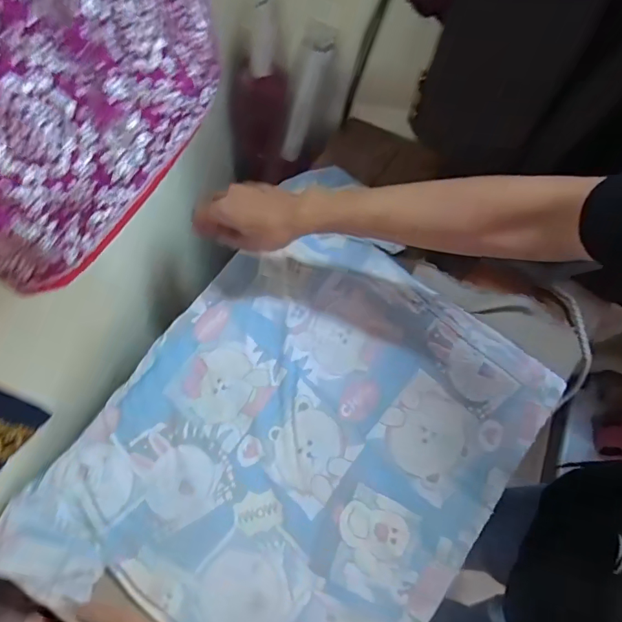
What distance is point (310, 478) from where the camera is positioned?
21.82 inches

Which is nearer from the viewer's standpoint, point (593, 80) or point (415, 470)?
point (593, 80)

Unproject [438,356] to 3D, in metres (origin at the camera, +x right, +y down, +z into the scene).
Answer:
(0.167, 0.065, 0.616)

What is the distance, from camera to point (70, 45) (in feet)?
0.673

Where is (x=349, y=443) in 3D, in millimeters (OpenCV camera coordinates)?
(48, 174, 577)

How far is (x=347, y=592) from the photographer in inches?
20.09

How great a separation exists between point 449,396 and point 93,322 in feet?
1.745

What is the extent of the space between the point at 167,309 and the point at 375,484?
0.421 metres

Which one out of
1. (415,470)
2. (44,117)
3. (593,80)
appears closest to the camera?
(44,117)

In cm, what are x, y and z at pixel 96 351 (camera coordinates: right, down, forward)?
(-33.6, 6.6, 67.9)

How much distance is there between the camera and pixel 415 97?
49.5 centimetres

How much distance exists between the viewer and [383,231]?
473mm

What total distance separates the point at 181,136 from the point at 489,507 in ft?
1.778

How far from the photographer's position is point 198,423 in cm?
57.1

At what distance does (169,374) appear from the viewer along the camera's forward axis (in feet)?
1.940

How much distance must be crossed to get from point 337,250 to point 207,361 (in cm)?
23.6

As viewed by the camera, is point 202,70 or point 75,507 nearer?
point 202,70

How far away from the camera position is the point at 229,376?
1.937 ft

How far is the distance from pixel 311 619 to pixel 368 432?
0.227 m

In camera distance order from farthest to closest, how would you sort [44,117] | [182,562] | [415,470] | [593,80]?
[415,470], [182,562], [593,80], [44,117]

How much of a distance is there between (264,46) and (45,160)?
57.5 cm

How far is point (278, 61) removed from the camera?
72.6 centimetres

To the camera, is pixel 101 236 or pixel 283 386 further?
pixel 283 386
